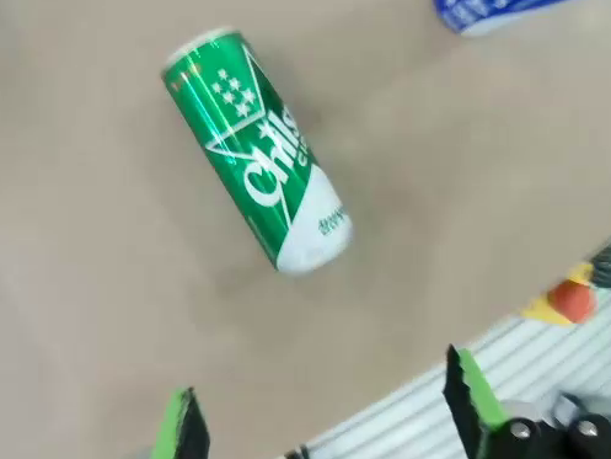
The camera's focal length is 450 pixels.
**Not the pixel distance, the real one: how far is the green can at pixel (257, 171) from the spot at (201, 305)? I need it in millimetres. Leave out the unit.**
108

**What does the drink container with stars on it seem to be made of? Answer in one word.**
Metal

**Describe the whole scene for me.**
A green and white can lies on its side on a plain tan surface, with part of a blue and white object showing at the top edge. Two black gripper fingers with green pads reach in from the bottom. At the lower right there is a pale ridged surface, with a small orange and yellow object near the right edge.

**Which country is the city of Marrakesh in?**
Marrakesh is in Morocco.

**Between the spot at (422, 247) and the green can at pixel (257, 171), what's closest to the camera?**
green can at pixel (257, 171)

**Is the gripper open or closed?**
The gripper is open, with a wide gap between its two fingers.

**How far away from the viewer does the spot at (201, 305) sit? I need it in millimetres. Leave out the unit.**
283

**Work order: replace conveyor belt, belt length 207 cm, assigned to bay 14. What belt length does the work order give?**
The work order gives a belt length of 207 cm.

